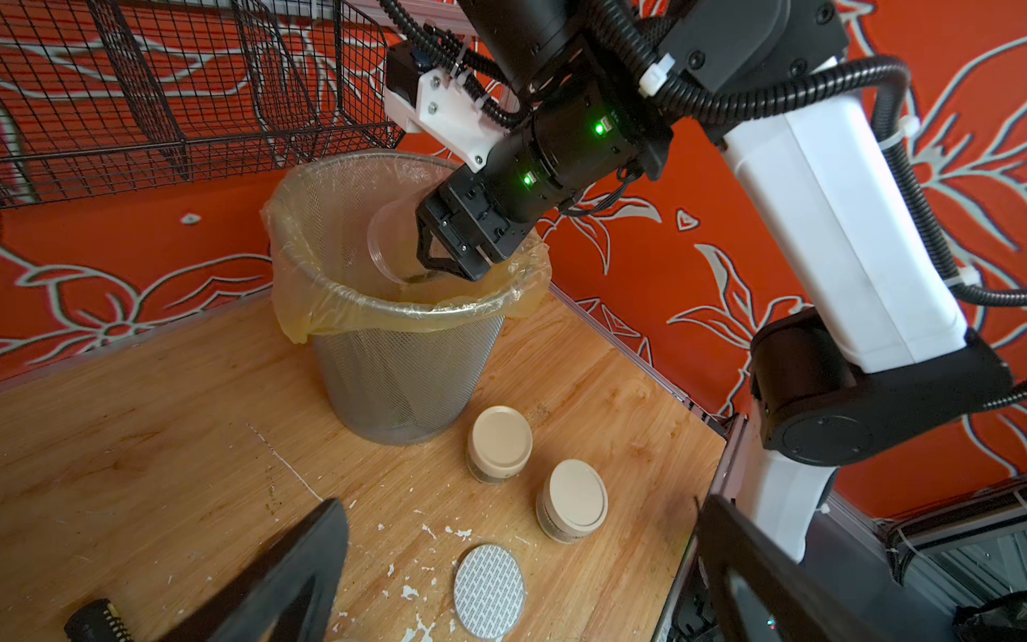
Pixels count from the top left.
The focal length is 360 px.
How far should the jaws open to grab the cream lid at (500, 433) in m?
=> Approx. 0.079 m.
